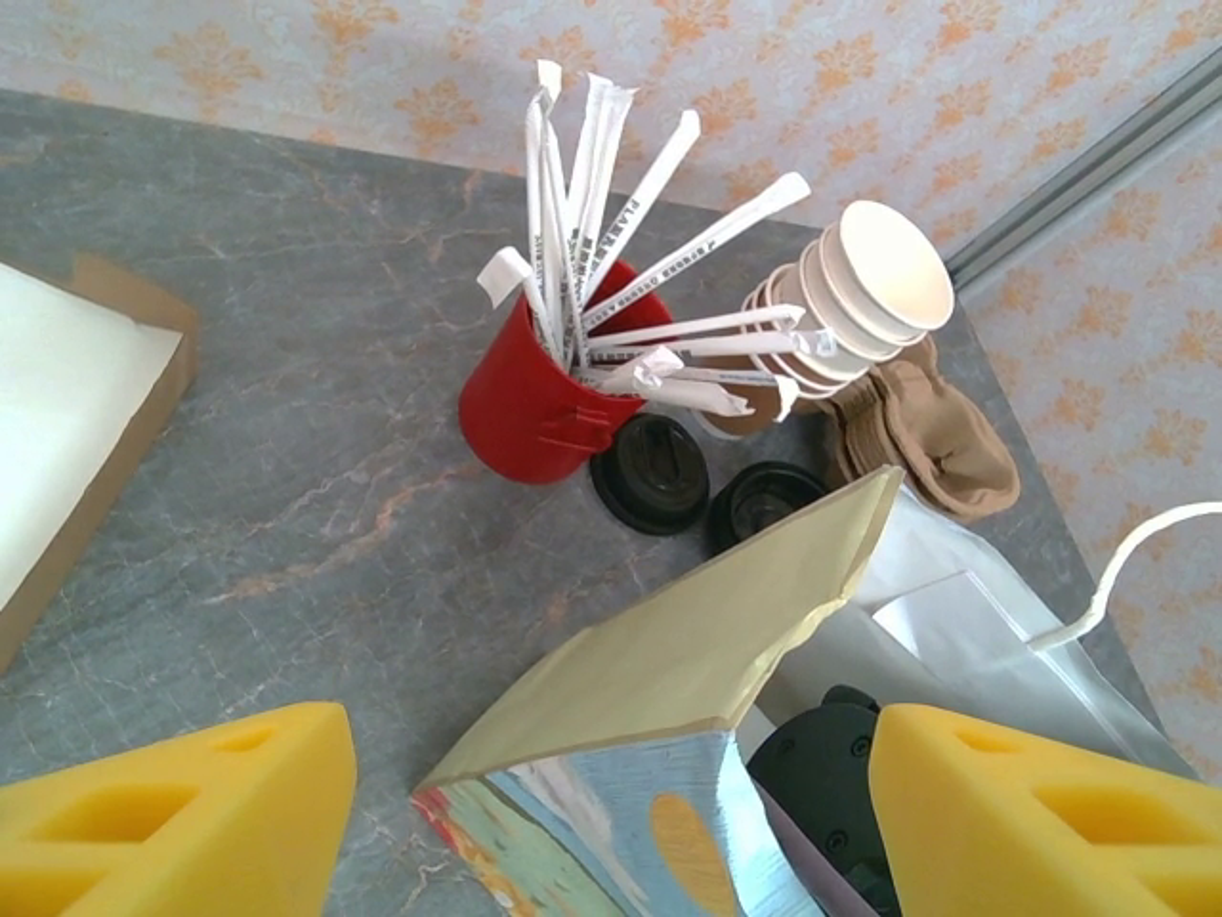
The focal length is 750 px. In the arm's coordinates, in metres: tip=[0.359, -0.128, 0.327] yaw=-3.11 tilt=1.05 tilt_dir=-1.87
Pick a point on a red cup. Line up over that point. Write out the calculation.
Red cup: at (531, 421)
Going straight down, the gripper lands at: (282, 841)
Offset right in the picture: about 0.082 m
Offset up in the picture: about 0.206 m
Picture right, in the arm's axes = (cos(yaw), sin(yaw)) = (cos(-3.11), sin(-3.11)) = (-1.000, -0.032)
Picture up, in the arm's axes = (-sin(yaw), cos(yaw)) = (0.032, -1.000)
Move = offset right * picture right + offset up * picture up = 0.082 * (-1.000, -0.032) + 0.206 * (0.032, -1.000) = (-0.075, -0.209) m
Target = tip + move = (0.359, -0.128) + (-0.075, -0.209) = (0.284, -0.337) m
Distance to move = sqrt((-0.075)^2 + (-0.209)^2) = 0.222 m
Lined up to begin with (within 0.02 m)? 0.222 >= 0.02, so no
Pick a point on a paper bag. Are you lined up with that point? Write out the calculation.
Paper bag: at (100, 281)
Going straight down, the gripper lands at: (282, 841)
Offset right in the picture: about -0.136 m
Offset up in the picture: about 0.242 m
Picture right, in the arm's axes = (cos(yaw), sin(yaw)) = (cos(-3.11), sin(-3.11)) = (-1.000, -0.032)
Picture up, in the arm's axes = (-sin(yaw), cos(yaw)) = (0.032, -1.000)
Move = offset right * picture right + offset up * picture up = -0.136 * (-1.000, -0.032) + 0.242 * (0.032, -1.000) = (0.144, -0.238) m
Target = tip + move = (0.359, -0.128) + (0.144, -0.238) = (0.503, -0.366) m
Distance to move = sqrt(0.144^2 + (-0.238)^2) = 0.278 m
Lined up (within 0.02 m)? 0.278 >= 0.02, so no
